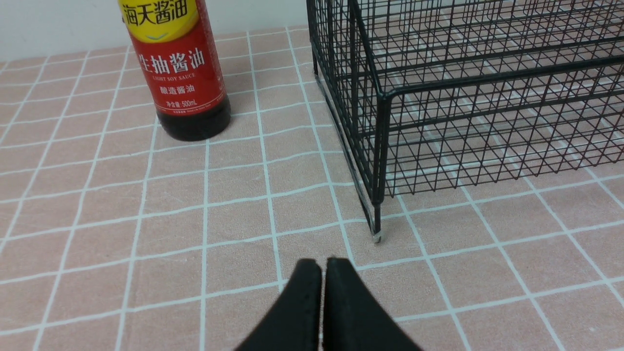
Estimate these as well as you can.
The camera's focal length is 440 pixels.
From the viewpoint of this shot, is the spot at pixel (268, 86) under 200 millimetres away? (Y/N)
=> N.
From the viewpoint of this shot, is the spot at pixel (424, 75) under 600 millimetres away? (Y/N)
=> Y.
From the viewpoint of this shot, is the spot at pixel (587, 40) under 1300 millimetres away? (Y/N)
=> Y.
From the viewpoint of this shot, is the spot at pixel (243, 18) under 1400 millimetres away? (Y/N)
=> Y.
From the viewpoint of this shot, is the spot at pixel (401, 60) under 800 millimetres away? (Y/N)
=> Y.
From the viewpoint of this shot, is the spot at pixel (70, 39) under 200 millimetres away? (Y/N)
=> N.
What is the distance between the camera and the spot at pixel (49, 186), in mm? No need to be exact.
=> 390 millimetres.
